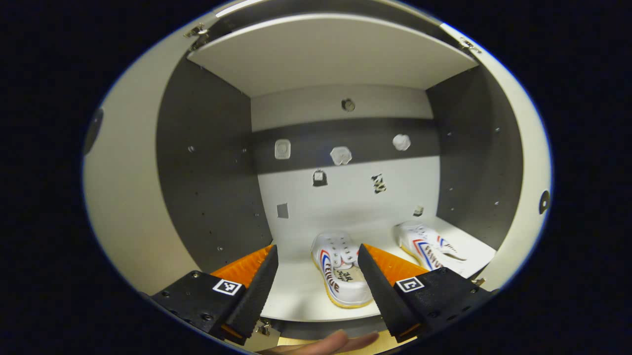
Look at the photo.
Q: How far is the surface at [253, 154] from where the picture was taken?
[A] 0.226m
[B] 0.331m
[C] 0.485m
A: B
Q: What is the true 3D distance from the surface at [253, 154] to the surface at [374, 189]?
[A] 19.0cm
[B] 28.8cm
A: B
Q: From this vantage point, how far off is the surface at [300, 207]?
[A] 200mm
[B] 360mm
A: B
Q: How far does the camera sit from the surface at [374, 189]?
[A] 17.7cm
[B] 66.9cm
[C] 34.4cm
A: C
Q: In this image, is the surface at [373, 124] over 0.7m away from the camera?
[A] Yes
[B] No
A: B
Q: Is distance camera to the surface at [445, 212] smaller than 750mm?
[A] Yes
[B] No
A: A
